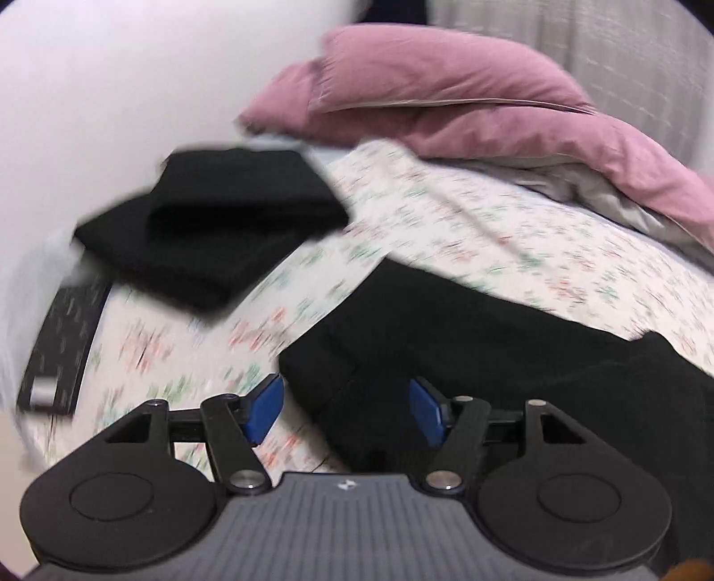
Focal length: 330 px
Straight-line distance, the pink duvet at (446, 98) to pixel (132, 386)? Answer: 0.703 meters
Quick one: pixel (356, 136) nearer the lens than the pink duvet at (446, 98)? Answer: no
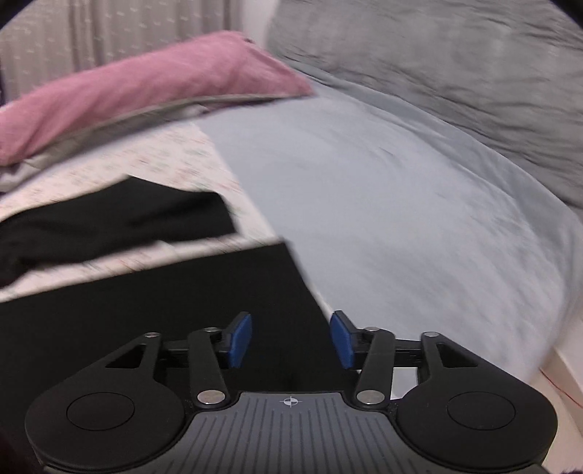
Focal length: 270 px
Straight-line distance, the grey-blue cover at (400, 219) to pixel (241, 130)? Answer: 0.399 meters
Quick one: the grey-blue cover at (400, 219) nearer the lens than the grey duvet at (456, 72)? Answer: yes
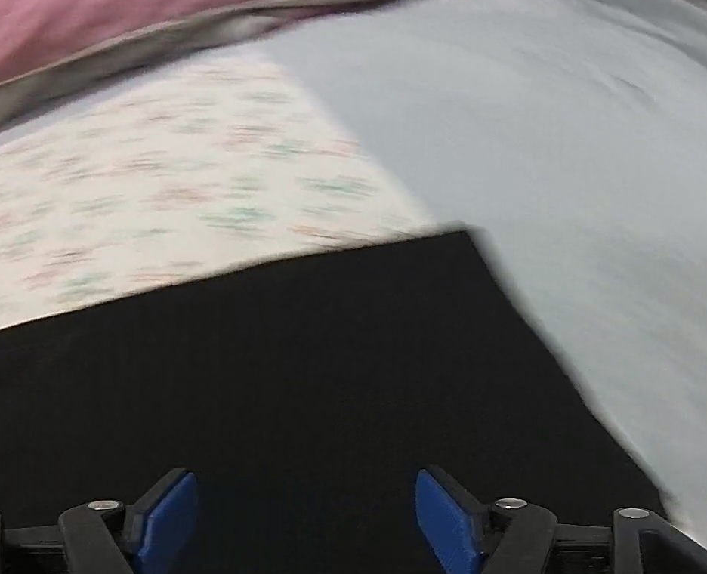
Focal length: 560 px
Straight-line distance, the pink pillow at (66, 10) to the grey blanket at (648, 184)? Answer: 0.723 meters
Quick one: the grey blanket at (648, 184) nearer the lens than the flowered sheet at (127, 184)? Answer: yes
